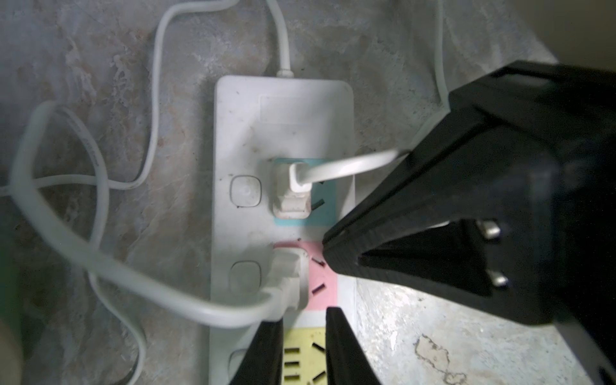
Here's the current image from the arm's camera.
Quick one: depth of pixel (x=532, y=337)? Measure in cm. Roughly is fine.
15 cm from the camera.
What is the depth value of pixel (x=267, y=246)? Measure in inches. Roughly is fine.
5 in.
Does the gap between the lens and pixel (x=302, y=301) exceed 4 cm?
Yes
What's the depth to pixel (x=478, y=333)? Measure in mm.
Approximately 151 mm.
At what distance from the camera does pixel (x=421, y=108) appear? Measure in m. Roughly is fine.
0.16 m, roughly.
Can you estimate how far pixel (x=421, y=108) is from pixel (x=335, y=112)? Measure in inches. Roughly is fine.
The distance is about 3 in.
